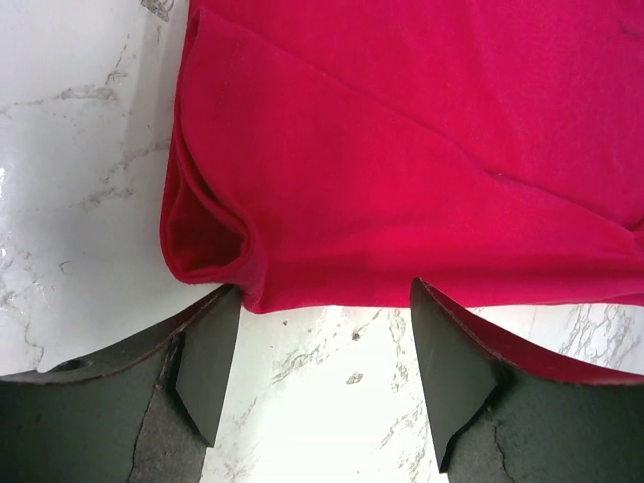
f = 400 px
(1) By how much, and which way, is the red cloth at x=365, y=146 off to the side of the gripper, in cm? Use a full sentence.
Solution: The left/right displacement of the red cloth at x=365, y=146 relative to the tool tip is 2.0 cm to the right.
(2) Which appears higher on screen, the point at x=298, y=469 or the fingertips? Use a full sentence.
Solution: In the shot, the fingertips appear higher than the point at x=298, y=469.
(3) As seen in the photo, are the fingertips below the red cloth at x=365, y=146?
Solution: Yes.
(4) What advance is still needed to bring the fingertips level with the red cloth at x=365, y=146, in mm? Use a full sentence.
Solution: Measured along the approach axis, the fingertips are short of the red cloth at x=365, y=146 by 75 mm.
